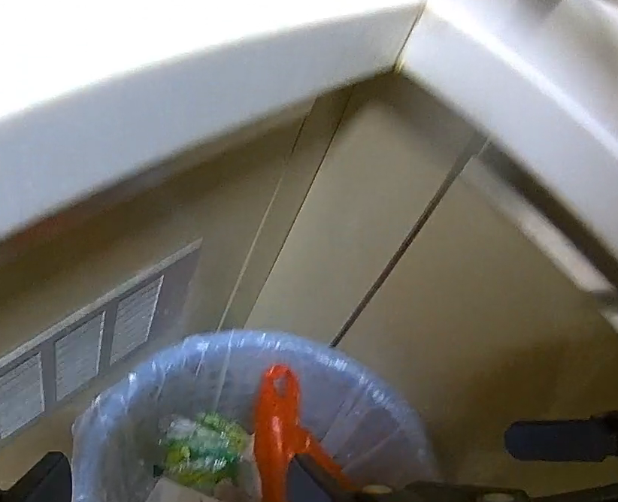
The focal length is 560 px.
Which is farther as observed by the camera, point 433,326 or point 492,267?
point 433,326

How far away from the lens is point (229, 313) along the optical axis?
1.340 ft

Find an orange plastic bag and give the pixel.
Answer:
(275, 439)

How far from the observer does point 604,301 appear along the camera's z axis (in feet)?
0.86

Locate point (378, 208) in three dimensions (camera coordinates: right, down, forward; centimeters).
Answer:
(4.2, -2.6, 33.6)

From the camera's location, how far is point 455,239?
1.020 feet

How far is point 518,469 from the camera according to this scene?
1.113 feet

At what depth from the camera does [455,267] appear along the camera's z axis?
31.8cm

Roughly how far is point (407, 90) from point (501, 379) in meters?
0.18

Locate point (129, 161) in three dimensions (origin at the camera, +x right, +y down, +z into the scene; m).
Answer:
(-0.048, -0.025, 0.147)

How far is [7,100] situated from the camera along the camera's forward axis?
0.337ft

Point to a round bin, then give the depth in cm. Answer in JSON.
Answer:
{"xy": [114, 400], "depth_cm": 30.9}

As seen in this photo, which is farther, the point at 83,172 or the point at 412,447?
the point at 412,447

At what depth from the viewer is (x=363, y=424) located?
0.39 metres

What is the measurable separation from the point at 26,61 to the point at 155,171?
88 millimetres

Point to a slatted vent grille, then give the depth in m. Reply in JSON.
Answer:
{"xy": [16, 408], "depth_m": 0.235}

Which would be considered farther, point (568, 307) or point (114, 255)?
point (568, 307)

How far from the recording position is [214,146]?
0.733 ft

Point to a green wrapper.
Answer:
(200,445)

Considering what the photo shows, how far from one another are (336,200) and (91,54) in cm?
24.0

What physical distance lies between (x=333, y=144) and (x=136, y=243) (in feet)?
0.49
